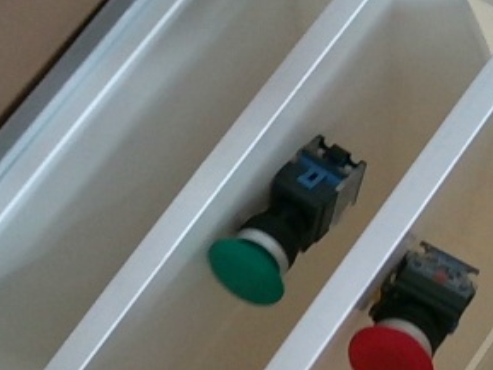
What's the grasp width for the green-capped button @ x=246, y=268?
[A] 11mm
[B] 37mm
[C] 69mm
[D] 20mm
B
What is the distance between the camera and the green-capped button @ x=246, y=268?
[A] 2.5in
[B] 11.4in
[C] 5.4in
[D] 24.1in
B
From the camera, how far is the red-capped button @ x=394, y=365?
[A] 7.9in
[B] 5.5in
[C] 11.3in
C
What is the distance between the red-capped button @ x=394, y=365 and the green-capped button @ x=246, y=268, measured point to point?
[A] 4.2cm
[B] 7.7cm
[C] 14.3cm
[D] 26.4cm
B
